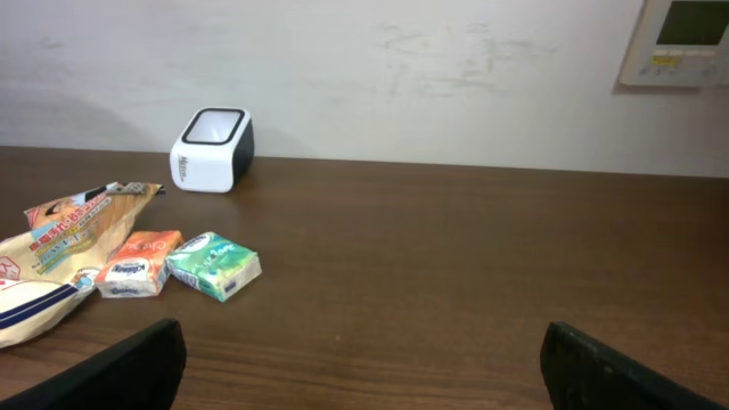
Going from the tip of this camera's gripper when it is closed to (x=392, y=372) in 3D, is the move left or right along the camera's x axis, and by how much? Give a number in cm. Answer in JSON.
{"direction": "right", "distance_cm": 2.4}

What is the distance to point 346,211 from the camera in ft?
1.60

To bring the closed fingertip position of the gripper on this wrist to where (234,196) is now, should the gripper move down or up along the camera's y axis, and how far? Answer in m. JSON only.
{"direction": "up", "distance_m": 0.045}

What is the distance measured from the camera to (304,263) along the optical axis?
391 mm

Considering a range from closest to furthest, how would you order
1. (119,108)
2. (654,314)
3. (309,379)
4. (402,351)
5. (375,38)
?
1. (309,379)
2. (402,351)
3. (654,314)
4. (375,38)
5. (119,108)

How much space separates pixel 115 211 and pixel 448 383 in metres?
0.34

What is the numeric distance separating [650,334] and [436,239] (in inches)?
8.34

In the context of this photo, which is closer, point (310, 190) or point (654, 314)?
point (654, 314)

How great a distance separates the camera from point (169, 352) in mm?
88

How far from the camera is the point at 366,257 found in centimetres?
40.0

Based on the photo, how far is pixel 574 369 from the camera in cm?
8.1

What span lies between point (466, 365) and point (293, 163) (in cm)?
43.6

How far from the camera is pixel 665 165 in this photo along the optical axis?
24.11 inches

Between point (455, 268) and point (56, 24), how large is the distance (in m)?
0.69

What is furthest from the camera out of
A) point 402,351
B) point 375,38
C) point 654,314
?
point 375,38

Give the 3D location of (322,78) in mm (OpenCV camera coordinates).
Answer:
(-60, -197, 580)

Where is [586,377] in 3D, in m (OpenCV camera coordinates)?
(0.047, 0.037, 0.077)

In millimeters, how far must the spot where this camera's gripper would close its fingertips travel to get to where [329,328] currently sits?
233

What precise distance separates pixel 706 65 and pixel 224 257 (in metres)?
0.70

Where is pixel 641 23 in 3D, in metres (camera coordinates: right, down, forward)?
(0.390, -0.251, 0.509)

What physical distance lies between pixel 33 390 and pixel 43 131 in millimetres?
811

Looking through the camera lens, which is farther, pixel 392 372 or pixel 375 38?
pixel 375 38

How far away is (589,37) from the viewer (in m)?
0.53

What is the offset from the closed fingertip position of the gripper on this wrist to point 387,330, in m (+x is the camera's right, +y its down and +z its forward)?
(0.023, 0.073, 0.219)

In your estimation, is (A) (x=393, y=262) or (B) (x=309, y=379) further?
(A) (x=393, y=262)

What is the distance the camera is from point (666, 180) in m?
0.59

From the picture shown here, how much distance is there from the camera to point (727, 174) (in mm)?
619
